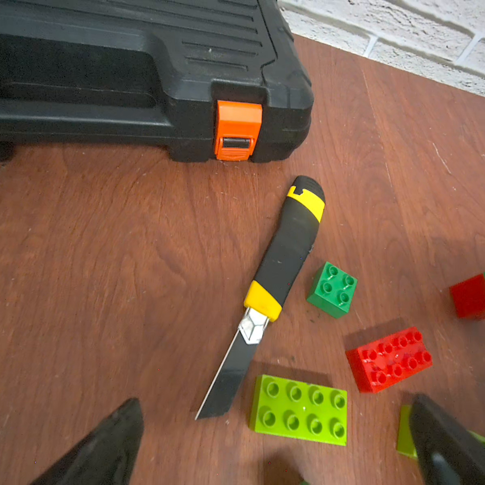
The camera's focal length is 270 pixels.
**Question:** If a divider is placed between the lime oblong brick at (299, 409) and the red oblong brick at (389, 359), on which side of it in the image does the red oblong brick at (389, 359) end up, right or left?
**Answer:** right

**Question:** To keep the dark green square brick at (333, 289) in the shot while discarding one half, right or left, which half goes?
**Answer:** left

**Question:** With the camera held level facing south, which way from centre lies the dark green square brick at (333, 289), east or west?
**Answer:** west

